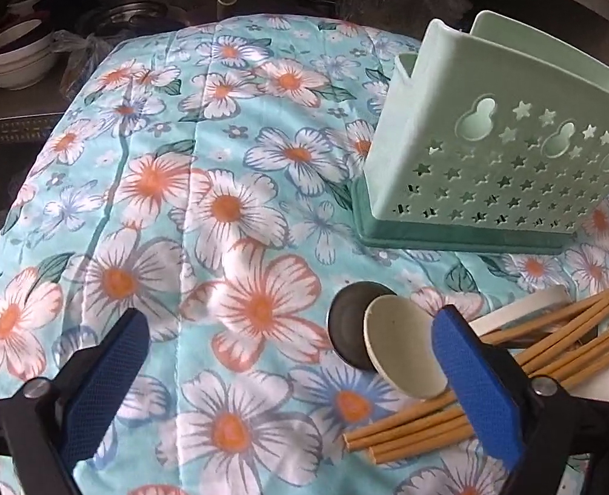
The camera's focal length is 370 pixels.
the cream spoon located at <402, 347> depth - 172mm.
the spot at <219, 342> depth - 172mm.
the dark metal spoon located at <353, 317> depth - 171mm.
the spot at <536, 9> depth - 590mm.
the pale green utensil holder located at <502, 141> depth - 168mm.
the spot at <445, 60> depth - 132mm.
